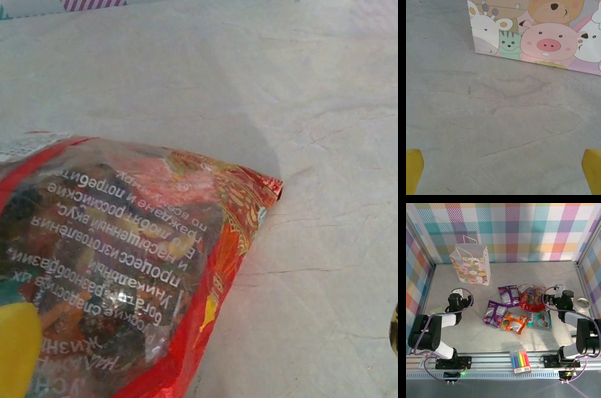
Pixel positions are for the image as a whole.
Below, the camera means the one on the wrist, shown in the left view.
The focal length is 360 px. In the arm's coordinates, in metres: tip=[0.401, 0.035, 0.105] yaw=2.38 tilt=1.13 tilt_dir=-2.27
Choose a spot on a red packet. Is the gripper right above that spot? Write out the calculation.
Red packet: pixel (106, 259)
Going straight down, the gripper lands at: (244, 383)
Error right in the picture ≈ -0.047 m
Error up in the picture ≈ 0.034 m
Picture right, in the arm's axes = (cos(yaw), sin(yaw)) = (cos(2.38), sin(2.38)) = (-0.724, 0.690)
Picture up, in the arm's axes = (-sin(yaw), cos(yaw)) = (-0.690, -0.724)
Move = error right * picture right + error up * picture up = -0.047 * (-0.724, 0.690) + 0.034 * (-0.690, -0.724) = (0.011, -0.057) m
Target = tip + move = (0.401, 0.035) + (0.011, -0.057) = (0.412, -0.022) m
Distance to move = sqrt(0.011^2 + (-0.057)^2) = 0.058 m
Lined up (within 0.02 m)? 0.058 >= 0.02, so no
